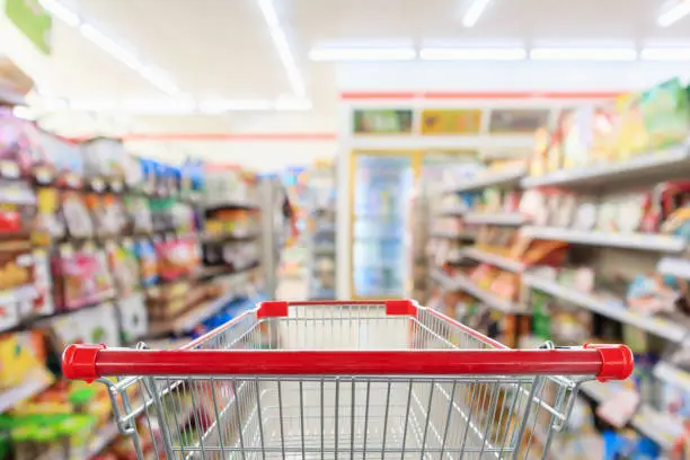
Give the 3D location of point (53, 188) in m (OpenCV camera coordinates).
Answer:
(-1.43, -0.20, 2.04)

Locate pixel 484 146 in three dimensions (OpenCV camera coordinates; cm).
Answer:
(212, -128, 630)

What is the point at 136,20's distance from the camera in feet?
16.3

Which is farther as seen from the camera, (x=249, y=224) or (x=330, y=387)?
(x=249, y=224)

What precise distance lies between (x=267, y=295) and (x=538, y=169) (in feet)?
14.1

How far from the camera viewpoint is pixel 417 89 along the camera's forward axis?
645cm

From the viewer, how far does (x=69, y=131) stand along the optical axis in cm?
881

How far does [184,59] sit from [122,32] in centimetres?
105

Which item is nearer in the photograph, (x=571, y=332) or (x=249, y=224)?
(x=571, y=332)

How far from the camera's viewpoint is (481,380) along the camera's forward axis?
2.41 ft

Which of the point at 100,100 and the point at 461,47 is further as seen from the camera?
the point at 100,100

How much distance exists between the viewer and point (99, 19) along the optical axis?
4.97 metres

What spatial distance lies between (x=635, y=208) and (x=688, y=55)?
6371 millimetres

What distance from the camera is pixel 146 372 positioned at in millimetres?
618

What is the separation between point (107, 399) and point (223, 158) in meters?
9.01

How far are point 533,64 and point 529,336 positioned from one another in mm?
5200

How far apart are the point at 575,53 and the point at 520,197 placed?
4.19 meters

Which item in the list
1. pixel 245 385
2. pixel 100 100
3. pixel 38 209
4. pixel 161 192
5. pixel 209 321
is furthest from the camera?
pixel 100 100

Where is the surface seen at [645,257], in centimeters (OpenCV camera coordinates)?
(172, 16, 236)

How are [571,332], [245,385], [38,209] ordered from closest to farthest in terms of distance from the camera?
[245,385] → [38,209] → [571,332]

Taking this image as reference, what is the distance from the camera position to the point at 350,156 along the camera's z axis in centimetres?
630

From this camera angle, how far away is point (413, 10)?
15.7 ft

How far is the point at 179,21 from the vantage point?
4.96 meters
